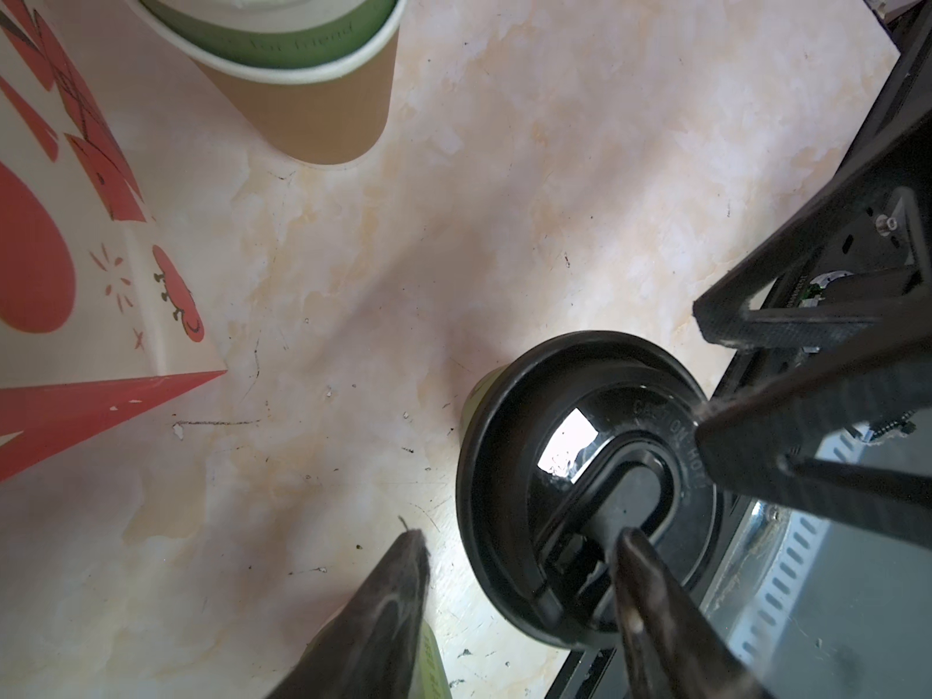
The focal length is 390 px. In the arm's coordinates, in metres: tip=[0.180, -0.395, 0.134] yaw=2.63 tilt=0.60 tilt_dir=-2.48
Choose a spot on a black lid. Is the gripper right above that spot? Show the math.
Black lid: pixel (578, 455)
Where the gripper would land: (508, 550)
Error right in the picture ≈ 0.018 m
Error up in the picture ≈ 0.021 m
Picture right, in the arm's axes = (cos(yaw), sin(yaw)) = (cos(2.63), sin(2.63)) = (-0.872, 0.490)
Picture up, in the arm's axes = (-sin(yaw), cos(yaw)) = (-0.490, -0.872)
Move = error right × picture right + error up × picture up = 0.018 × (-0.872, 0.490) + 0.021 × (-0.490, -0.872) = (-0.026, -0.009) m
New position = tip + move = (0.180, -0.395) + (-0.026, -0.009) = (0.154, -0.404) m
Length of the move = √((-0.026)² + (-0.009)²) = 0.028 m
Lined up (within 0.02 m)? 0.028 ≥ 0.02, so no
